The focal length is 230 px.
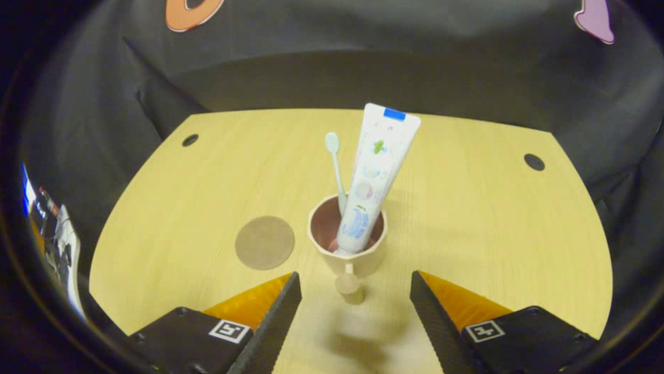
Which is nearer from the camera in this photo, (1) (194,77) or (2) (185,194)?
(2) (185,194)

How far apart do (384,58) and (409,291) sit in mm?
452

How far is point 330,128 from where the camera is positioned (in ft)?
1.527

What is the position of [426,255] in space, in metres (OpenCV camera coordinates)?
(0.118, 0.102, 0.261)

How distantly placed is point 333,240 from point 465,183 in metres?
0.238

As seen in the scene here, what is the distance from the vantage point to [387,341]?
19.6cm

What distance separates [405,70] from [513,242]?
406mm

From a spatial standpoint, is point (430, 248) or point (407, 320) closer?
point (407, 320)

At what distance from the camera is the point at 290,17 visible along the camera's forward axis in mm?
335

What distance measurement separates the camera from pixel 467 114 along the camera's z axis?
1.409ft

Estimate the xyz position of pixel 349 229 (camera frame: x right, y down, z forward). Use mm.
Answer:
(17, 48, 224)

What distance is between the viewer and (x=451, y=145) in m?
0.390

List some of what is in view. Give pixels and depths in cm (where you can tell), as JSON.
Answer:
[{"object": "pale green toothbrush", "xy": [335, 166]}, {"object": "round brown coaster", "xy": [265, 242], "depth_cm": 30.5}, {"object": "wooden desktop", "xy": [470, 214], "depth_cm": 28.8}, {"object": "white toothpaste tube", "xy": [373, 175]}, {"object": "beige cup", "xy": [366, 262], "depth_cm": 20.9}]

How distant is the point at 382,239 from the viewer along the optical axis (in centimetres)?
19.6

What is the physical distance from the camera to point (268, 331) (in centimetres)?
8.2

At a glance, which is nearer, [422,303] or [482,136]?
[422,303]

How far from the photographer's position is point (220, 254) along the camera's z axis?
295 millimetres

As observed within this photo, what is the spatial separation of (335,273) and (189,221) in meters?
0.272
